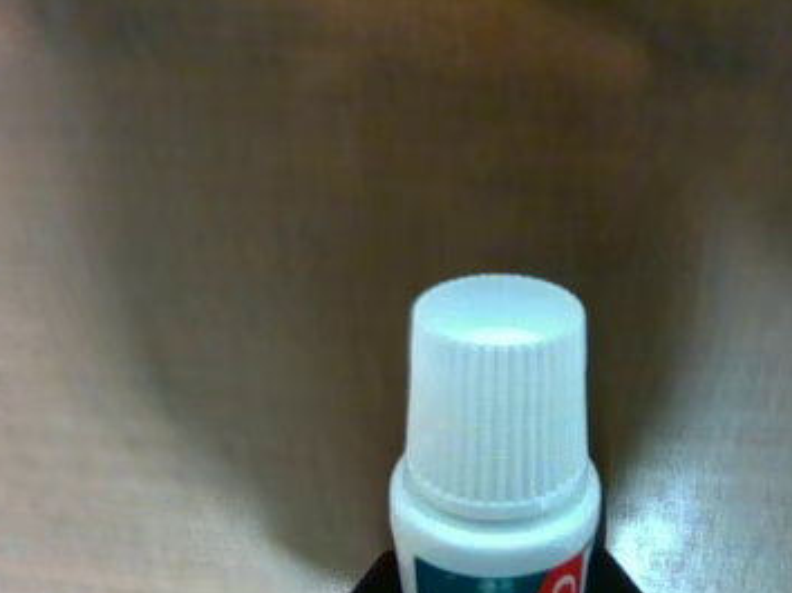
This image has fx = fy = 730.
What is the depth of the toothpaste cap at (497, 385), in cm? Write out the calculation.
Real size: about 2.4 cm
Endpoints: (497, 276), (497, 518)
Size in pixels = 518 - 276 = 242 px
Distance = focal length * real size / size in pixels = 730 * 2.4 / 242 = 7.2 cm
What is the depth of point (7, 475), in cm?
9.1
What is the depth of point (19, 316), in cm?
8.1
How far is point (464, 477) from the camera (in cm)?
7.0
